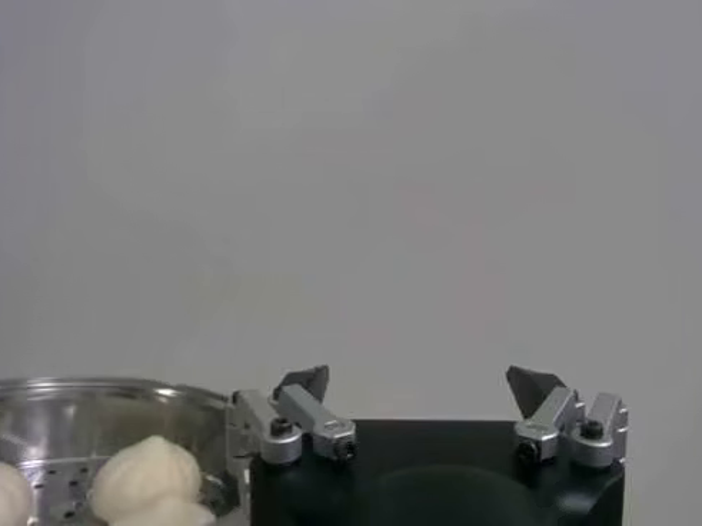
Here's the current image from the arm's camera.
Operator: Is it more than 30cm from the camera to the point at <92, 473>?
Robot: yes
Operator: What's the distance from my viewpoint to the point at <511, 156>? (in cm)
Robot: Close to 45.6cm.
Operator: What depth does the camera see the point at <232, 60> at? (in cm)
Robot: That's 48.4cm.
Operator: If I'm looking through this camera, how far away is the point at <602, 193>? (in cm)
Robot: It's roughly 43.0cm from the lens.
